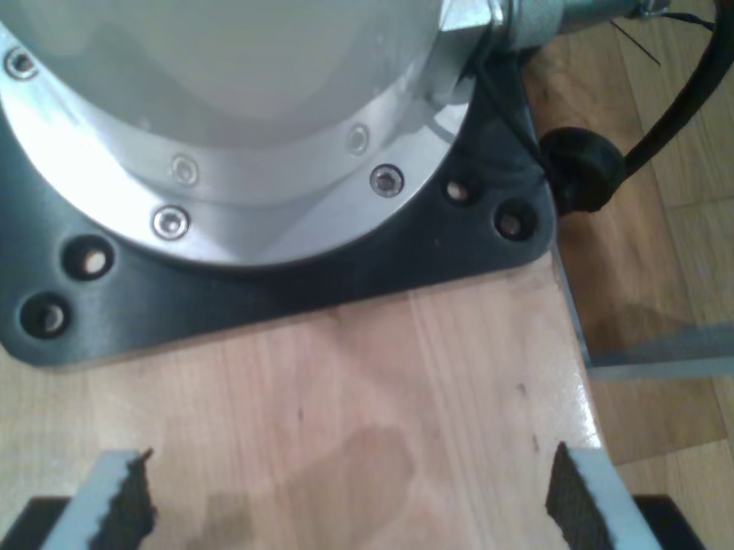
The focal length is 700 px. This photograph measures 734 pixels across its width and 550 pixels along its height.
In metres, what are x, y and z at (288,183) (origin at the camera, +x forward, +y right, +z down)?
(0.123, -0.014, -0.017)

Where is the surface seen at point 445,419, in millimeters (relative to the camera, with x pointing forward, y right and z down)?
(186, 21, 37)

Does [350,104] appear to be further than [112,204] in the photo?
No

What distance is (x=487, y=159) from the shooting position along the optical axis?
0.599 ft

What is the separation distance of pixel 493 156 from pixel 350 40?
0.379 ft

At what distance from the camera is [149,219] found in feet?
0.54

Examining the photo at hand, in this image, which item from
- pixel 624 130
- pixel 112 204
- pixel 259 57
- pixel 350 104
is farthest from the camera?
pixel 624 130

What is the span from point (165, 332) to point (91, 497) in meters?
0.07

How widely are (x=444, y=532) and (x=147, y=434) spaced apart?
0.263 feet

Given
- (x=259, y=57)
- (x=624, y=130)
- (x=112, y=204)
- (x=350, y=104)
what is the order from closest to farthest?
1. (x=259, y=57)
2. (x=350, y=104)
3. (x=112, y=204)
4. (x=624, y=130)

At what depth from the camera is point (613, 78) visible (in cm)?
115.2

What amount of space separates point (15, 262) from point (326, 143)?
0.343 ft

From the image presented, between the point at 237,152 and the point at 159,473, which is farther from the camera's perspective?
the point at 159,473

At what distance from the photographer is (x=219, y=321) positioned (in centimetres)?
18.0

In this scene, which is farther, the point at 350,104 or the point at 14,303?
the point at 14,303

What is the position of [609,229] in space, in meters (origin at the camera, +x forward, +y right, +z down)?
(1.103, 0.378, -0.079)

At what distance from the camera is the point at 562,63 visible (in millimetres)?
1148

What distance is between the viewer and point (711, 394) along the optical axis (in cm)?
107.2

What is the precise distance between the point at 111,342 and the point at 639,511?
128mm

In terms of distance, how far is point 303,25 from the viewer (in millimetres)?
75

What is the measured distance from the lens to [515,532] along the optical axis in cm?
18.5

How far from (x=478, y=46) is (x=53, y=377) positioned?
0.423ft

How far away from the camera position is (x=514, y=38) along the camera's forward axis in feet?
0.49
